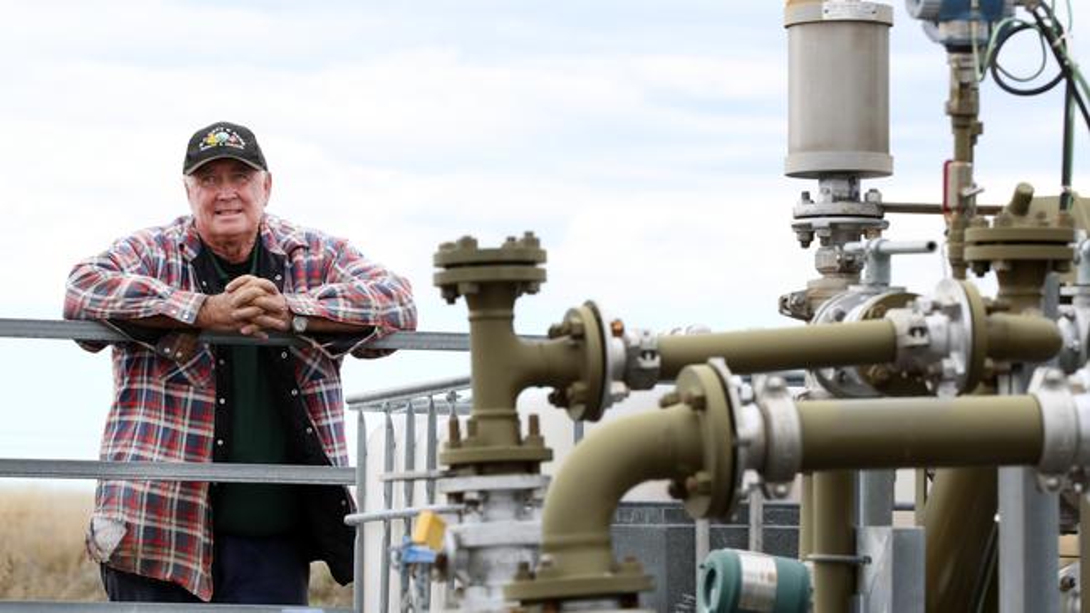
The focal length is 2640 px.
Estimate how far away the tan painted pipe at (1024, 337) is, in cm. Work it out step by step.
Opposite edges: (986, 336), (1062, 338)
Physical size ≈ 20.4 cm
Size in the image = √((1062 − 986)² + (338 − 336)²) = 76 px
Depth = focal length × physical size ÷ size in the image = 2640 × 20.4 ÷ 76 = 708.6 cm
